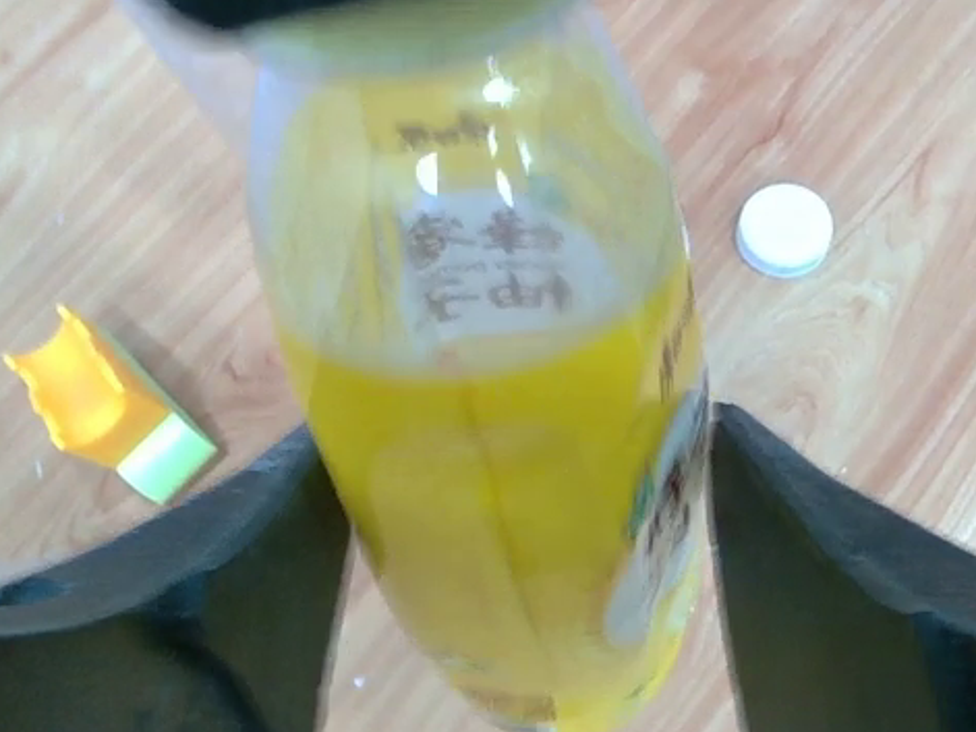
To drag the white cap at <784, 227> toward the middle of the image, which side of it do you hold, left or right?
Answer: left
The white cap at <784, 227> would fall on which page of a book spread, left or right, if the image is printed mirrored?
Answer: left
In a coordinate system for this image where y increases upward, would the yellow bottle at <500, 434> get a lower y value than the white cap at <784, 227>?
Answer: yes
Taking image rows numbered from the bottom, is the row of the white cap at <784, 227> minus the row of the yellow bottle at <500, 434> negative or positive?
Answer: positive
